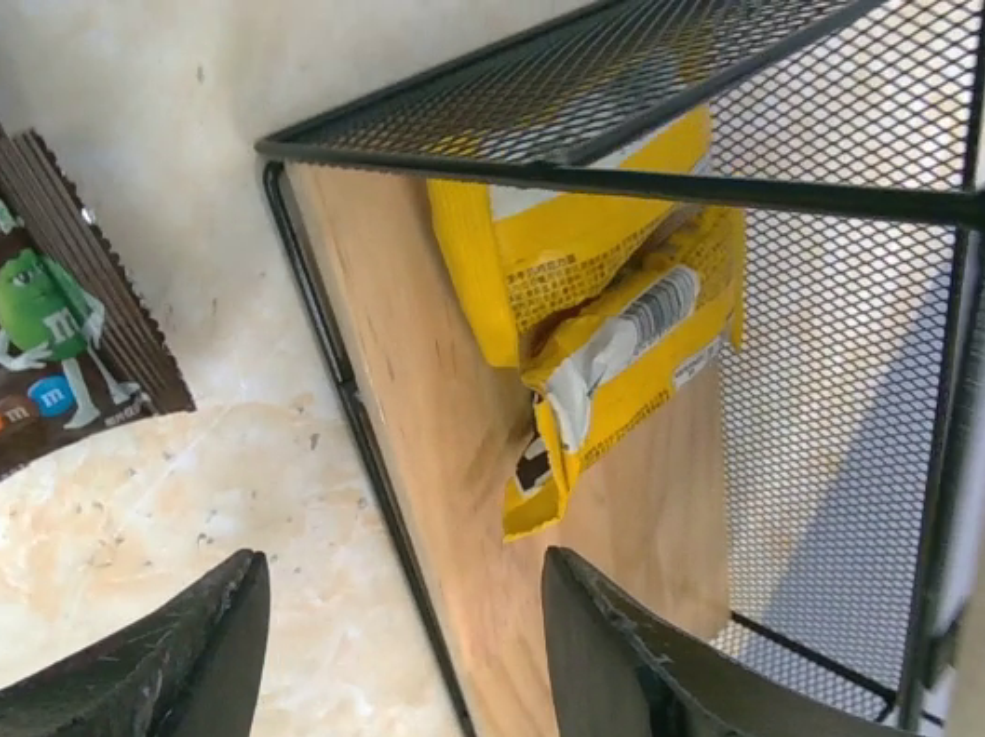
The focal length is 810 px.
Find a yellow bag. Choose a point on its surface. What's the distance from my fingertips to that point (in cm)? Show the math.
Where the fingertips would meet: pixel (405, 563), depth ≈ 14.9 cm
Yellow bag: pixel (620, 354), depth ≈ 23.0 cm
Ahead = object depth − fingertip depth = 23.0 − 14.9 = 8.1 cm
Right of the fingertips ≈ 5.9 cm
Down from the fingertips ≈ -4.8 cm
Distance = √(ahead² + right² + down²) = √(8.1² + 5.9² + (-4.8)²) = 11.1 cm
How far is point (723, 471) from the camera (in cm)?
35.6
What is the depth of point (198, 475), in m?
0.212
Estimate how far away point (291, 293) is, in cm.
21.2
